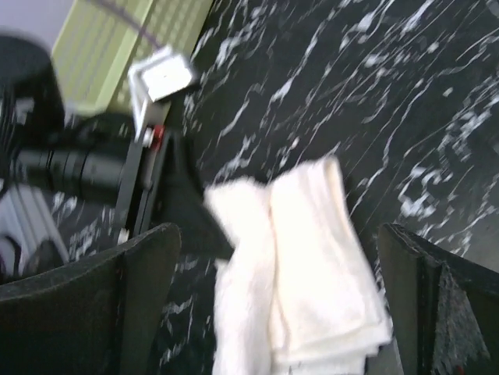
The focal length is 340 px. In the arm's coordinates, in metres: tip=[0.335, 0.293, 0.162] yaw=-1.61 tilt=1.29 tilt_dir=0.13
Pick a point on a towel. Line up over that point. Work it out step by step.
Towel: at (313, 324)
Going straight down, the gripper lands at: (365, 267)
Error right in the image ≈ -0.046 m
Error up in the image ≈ -0.040 m
Image right, in the arm's axes = (cos(yaw), sin(yaw)) = (cos(-1.61), sin(-1.61)) = (-0.039, -0.999)
Image up, in the arm's axes = (-sin(yaw), cos(yaw)) = (0.999, -0.039)
Move = error right · image right + error up · image up = -0.046 · (-0.039, -0.999) + (-0.040) · (0.999, -0.039) = (-0.038, 0.048) m
Goal = tip + move = (0.335, 0.293) + (-0.038, 0.048) = (0.297, 0.341) m
Distance to move = √((-0.038)² + 0.048²) = 0.061 m
Lined up before the move (within 0.02 m)? 0.061 ≥ 0.02, so no
